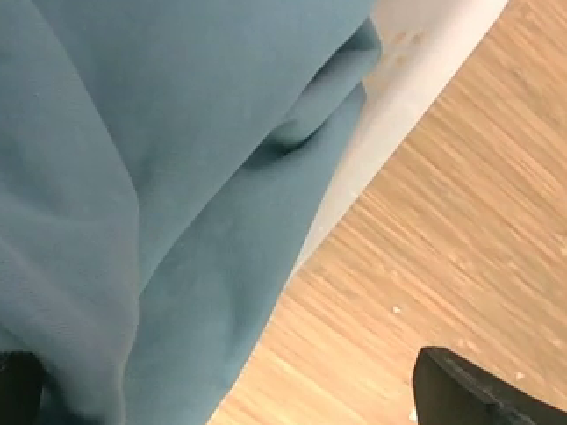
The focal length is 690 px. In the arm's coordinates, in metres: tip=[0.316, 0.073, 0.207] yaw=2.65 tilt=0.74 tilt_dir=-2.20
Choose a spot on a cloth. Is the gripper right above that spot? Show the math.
Cloth: at (23, 97)
Where the gripper would land: (209, 298)
Gap right in the image ≈ -0.046 m
Gap up in the image ≈ 0.057 m
Image right, in the arm's axes = (cos(yaw), sin(yaw)) = (cos(2.65), sin(2.65)) = (-0.882, 0.472)
Image up, in the arm's axes = (-sin(yaw), cos(yaw)) = (-0.472, -0.882)
Move = gap right × image right + gap up × image up = -0.046 × (-0.882, 0.472) + 0.057 × (-0.472, -0.882) = (0.014, -0.072) m
Target = tip + move = (0.316, 0.073) + (0.014, -0.072) = (0.330, 0.001) m
Length of the move = √(0.014² + (-0.072)²) = 0.073 m
Lined up (within 0.02 m)? 0.073 ≥ 0.02, so no
